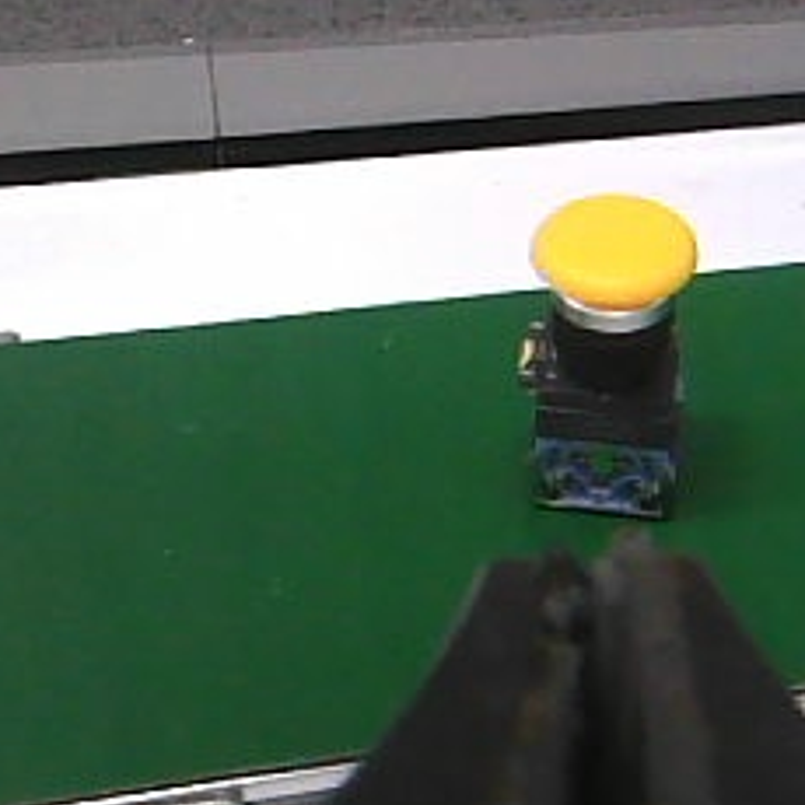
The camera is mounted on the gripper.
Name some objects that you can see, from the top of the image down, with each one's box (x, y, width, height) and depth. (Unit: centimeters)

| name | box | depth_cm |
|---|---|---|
| yellow and black cylinder | [522, 196, 174, 322] | 39.4 |
| black plastic part | [525, 308, 157, 144] | 39.7 |

